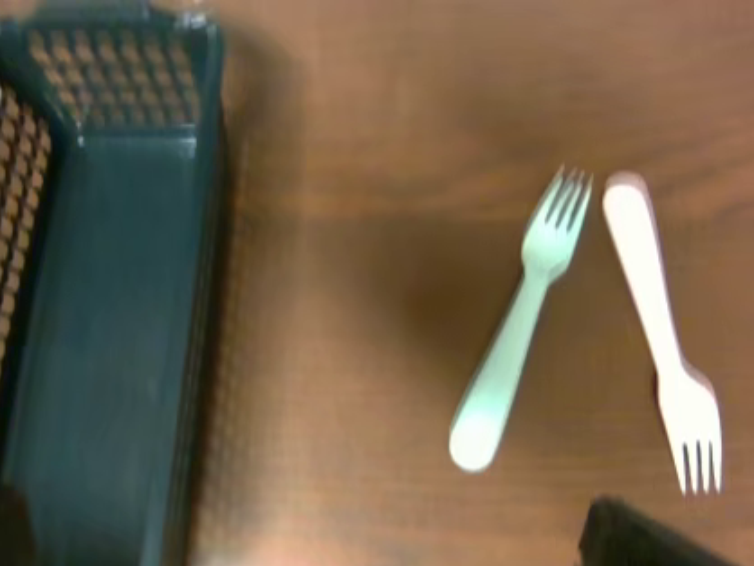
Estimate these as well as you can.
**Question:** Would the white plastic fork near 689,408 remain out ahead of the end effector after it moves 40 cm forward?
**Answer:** No

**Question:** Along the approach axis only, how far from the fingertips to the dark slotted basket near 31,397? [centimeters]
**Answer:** ~19.9 cm

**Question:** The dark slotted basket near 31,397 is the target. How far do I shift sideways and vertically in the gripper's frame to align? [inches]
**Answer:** 5.8 in to the left, 3.9 in down

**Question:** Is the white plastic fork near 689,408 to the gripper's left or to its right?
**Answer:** Right

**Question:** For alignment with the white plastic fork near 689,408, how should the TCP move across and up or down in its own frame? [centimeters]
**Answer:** 18.8 cm to the right, 8.4 cm down

